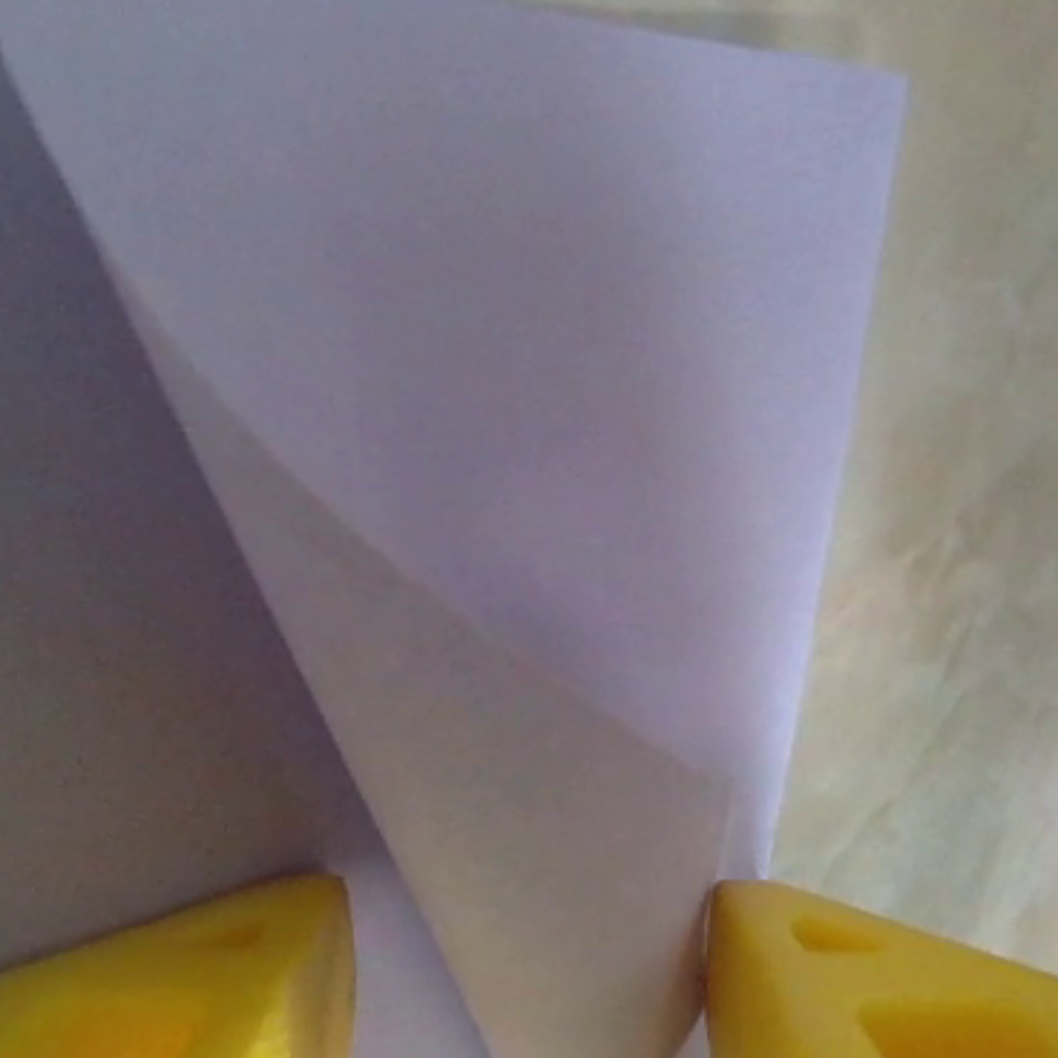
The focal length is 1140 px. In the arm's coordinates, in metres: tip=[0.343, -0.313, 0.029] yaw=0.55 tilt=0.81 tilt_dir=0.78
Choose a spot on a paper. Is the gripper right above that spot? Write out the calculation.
Paper: at (495, 283)
Going straight down, the gripper lands at: (493, 912)
Error right in the picture ≈ 0.005 m
Error up in the picture ≈ 0.052 m
Picture right, in the arm's axes = (cos(yaw), sin(yaw)) = (cos(0.55), sin(0.55)) = (0.853, 0.523)
Picture up, in the arm's axes = (-sin(yaw), cos(yaw)) = (-0.523, 0.853)
Move = error right · picture right + error up · picture up = 0.005 · (0.853, 0.523) + 0.052 · (-0.523, 0.853) = (-0.023, 0.047) m
Goal = tip + move = (0.343, -0.313) + (-0.023, 0.047) = (0.320, -0.266) m
Distance to move = √((-0.023)² + 0.047²) = 0.052 m
Lined up (within 0.02 m)? 0.052 ≥ 0.02, so no
